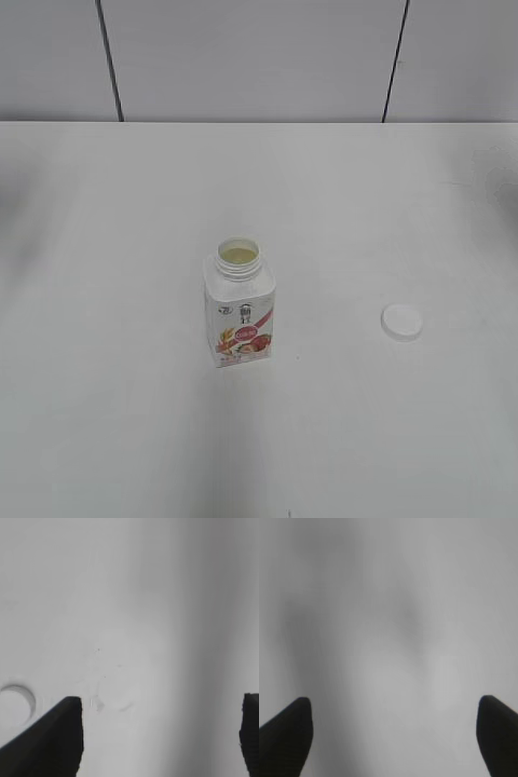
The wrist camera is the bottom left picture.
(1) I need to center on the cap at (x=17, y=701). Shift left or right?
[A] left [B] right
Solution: A
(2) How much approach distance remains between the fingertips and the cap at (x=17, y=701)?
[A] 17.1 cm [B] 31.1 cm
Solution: A
